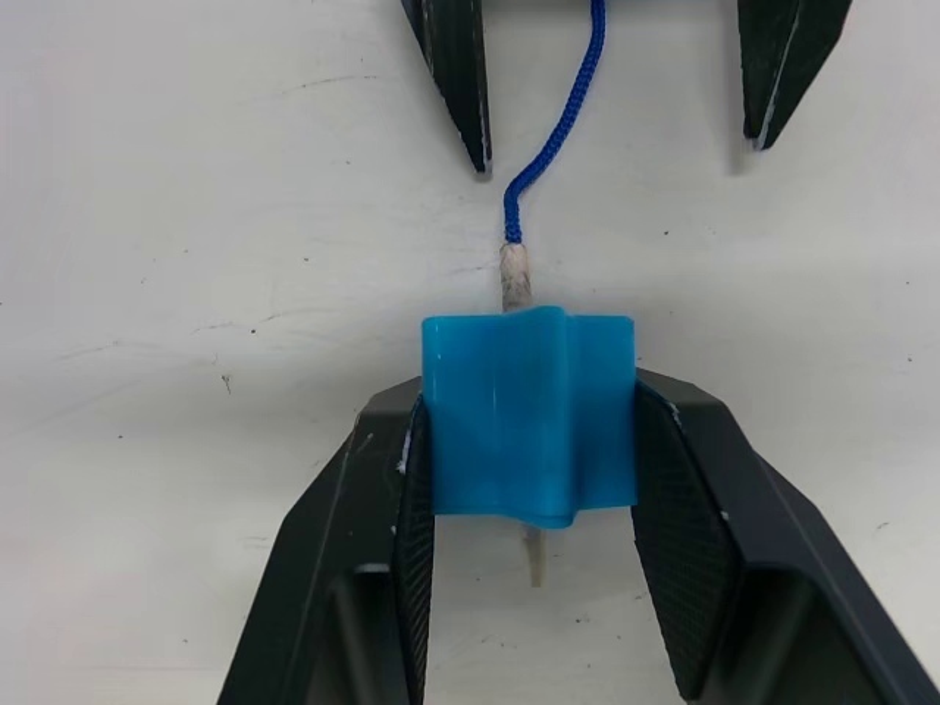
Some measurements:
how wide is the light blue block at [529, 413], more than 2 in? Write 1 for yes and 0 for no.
0
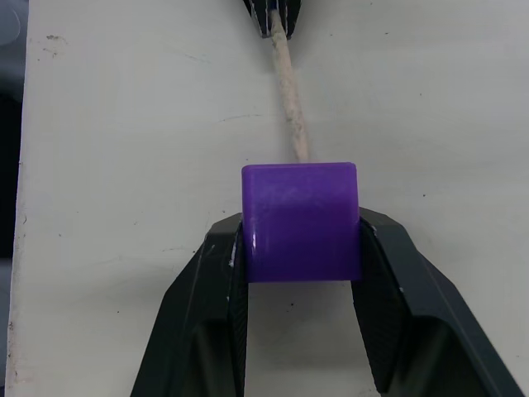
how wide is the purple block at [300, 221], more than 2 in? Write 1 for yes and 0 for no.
0
